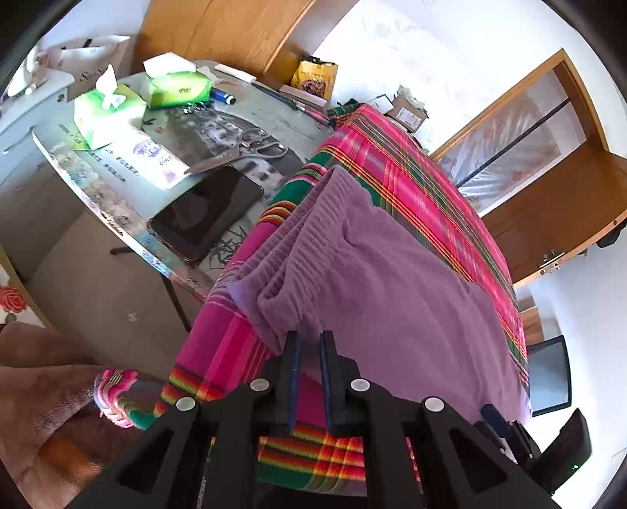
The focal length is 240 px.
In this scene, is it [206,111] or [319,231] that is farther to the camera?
[206,111]

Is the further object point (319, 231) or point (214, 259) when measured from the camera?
point (214, 259)

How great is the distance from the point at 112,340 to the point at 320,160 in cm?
79.2

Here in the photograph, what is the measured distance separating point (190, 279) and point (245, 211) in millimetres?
124

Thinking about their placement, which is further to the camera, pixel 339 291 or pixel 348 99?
pixel 348 99

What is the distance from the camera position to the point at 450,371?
190 millimetres

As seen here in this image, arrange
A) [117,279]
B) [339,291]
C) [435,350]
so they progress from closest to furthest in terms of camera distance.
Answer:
[339,291] → [435,350] → [117,279]

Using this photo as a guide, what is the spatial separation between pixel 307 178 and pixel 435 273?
0.541ft

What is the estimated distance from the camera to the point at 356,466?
120 mm

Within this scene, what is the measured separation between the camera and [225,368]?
112 mm

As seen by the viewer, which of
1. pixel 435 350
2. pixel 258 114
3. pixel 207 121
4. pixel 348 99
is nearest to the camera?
pixel 435 350

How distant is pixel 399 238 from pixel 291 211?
0.354 ft

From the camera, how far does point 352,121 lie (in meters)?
0.358

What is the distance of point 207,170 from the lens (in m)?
0.299

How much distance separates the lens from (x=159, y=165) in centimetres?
25.2

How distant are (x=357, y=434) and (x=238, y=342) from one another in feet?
0.262

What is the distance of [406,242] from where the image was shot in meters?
0.224

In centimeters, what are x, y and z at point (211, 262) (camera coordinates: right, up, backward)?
(-11.3, 1.4, -25.8)

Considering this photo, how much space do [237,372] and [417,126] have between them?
1.424 metres

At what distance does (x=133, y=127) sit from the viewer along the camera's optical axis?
0.754 ft

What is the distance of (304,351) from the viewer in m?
0.127

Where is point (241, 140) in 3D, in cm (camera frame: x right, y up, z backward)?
(-12.1, 23.5, -36.1)

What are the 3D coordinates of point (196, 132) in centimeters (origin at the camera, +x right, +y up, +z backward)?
(-19.7, 24.5, -32.7)
